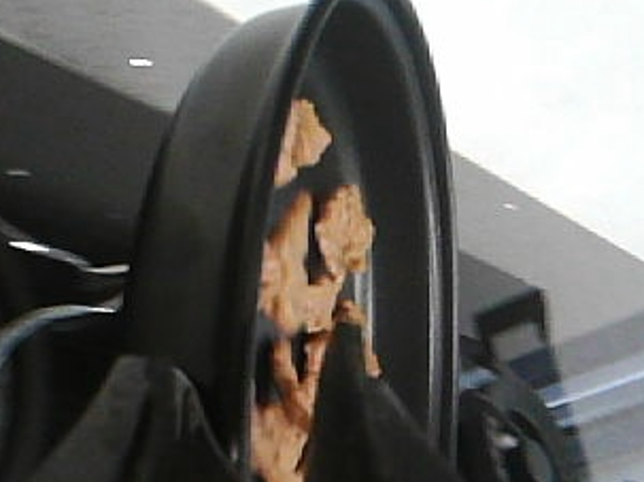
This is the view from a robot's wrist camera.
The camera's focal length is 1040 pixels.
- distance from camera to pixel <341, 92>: 25.4 cm
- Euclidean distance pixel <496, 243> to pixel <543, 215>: 12.7 cm
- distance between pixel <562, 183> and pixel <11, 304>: 62.1 cm
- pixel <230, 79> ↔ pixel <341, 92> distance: 9.4 cm
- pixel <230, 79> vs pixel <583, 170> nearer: pixel <230, 79>
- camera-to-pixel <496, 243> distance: 80.3 cm
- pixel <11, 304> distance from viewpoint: 37.3 cm
